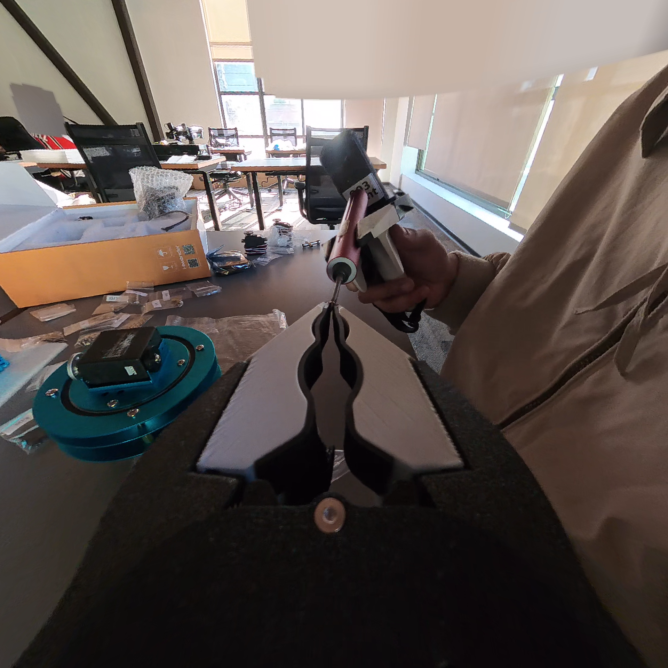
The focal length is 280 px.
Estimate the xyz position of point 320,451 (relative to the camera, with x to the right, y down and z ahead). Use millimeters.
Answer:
(-11, 98, 235)

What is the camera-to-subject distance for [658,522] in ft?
0.38

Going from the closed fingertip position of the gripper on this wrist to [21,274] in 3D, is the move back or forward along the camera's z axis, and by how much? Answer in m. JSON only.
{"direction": "forward", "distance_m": 0.261}

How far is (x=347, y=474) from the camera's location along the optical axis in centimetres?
22.9

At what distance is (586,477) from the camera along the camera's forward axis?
0.15m

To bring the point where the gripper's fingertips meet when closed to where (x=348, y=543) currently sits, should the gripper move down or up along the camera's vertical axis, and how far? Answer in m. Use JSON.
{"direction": "down", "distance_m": 0.050}

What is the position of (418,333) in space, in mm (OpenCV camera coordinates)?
(500, -5, 1661)

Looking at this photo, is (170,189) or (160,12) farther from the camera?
(160,12)

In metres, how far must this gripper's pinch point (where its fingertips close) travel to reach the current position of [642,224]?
0.22

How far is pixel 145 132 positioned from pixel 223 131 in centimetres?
288.5

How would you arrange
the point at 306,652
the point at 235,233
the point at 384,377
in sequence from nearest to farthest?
the point at 306,652 → the point at 384,377 → the point at 235,233

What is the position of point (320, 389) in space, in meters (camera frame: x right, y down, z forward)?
(-0.015, 0.060, 0.302)

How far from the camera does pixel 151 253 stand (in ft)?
1.52

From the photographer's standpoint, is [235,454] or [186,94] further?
[186,94]

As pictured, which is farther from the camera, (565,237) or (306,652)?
(565,237)

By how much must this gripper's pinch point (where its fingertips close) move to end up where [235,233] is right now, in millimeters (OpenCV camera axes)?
(-262, -254, 593)

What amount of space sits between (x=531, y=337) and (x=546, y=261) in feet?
0.25

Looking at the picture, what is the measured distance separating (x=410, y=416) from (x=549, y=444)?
0.577 ft

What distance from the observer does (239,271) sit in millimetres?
536

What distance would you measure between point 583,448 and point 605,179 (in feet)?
0.73

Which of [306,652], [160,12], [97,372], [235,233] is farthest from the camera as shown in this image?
[160,12]

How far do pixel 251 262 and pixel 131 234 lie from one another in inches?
9.03

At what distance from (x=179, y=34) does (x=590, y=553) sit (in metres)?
7.18

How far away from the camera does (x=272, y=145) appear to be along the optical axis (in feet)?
12.29

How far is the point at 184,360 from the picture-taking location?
226 mm

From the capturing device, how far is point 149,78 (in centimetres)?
482.5

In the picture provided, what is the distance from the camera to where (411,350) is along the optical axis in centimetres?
35.6
